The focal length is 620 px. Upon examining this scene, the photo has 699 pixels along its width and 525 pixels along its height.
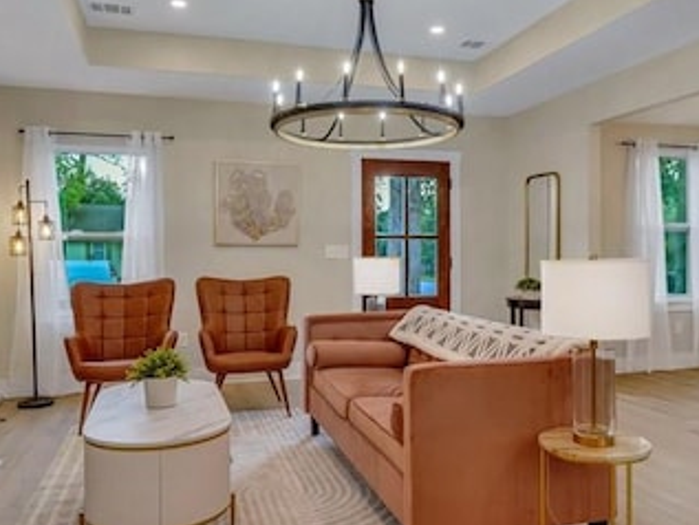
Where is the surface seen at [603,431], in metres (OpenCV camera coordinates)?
(0.85, 0.56, 2.07)

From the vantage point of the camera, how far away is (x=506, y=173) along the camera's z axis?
6.38 metres

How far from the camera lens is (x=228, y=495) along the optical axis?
8.53 feet

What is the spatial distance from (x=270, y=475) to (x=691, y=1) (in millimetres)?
3410

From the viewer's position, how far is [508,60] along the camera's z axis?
4.84 metres

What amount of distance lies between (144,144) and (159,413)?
321cm

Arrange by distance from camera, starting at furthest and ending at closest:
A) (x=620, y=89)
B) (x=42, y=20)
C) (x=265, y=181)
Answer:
(x=265, y=181), (x=620, y=89), (x=42, y=20)

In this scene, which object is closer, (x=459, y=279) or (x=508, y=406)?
(x=508, y=406)

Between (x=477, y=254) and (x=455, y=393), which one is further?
(x=477, y=254)

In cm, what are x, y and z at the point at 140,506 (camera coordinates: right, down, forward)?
(-77, 90, 234)

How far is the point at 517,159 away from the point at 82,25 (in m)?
4.07

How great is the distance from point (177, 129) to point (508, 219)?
334 cm

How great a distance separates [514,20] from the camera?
436 centimetres

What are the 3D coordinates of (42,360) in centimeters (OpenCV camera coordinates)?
(-247, 79, 513)

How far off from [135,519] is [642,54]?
417 centimetres

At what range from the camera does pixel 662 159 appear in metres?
6.15

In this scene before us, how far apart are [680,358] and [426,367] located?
4992mm

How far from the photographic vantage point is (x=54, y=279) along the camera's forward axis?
16.7ft

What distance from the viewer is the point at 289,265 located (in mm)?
5771

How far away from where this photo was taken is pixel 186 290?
5537mm

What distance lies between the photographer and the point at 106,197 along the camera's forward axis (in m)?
5.38

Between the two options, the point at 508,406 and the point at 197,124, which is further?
the point at 197,124

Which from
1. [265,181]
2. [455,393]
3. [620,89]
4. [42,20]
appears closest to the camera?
[455,393]
